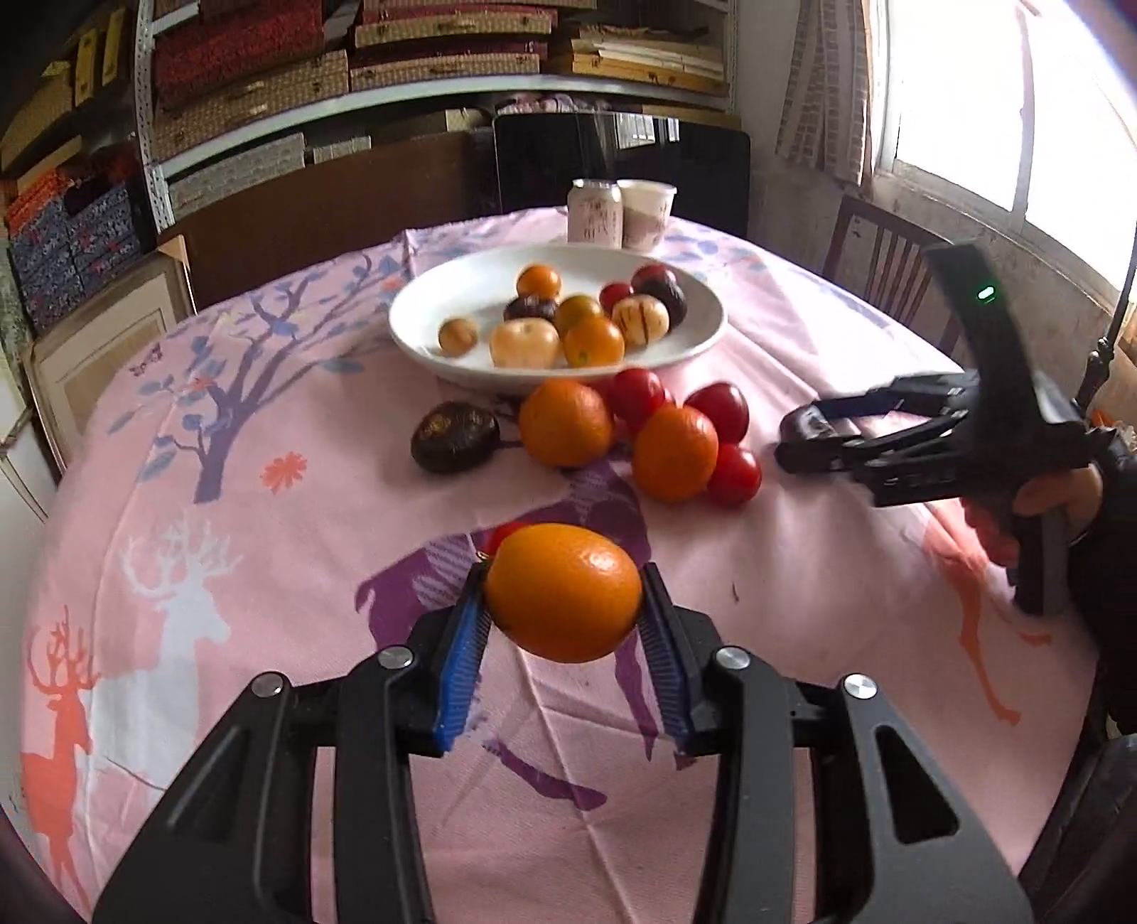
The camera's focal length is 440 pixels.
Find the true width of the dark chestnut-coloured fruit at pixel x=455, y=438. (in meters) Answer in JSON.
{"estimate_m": 0.046}

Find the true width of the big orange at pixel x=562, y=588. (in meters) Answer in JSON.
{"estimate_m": 0.038}

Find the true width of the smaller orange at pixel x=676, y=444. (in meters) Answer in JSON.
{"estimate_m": 0.039}

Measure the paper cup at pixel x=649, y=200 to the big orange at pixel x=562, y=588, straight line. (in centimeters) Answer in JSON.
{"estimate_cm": 48.1}

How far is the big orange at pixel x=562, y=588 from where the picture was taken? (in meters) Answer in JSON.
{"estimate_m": 0.098}

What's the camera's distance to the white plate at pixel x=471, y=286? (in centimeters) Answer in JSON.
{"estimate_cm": 36.4}

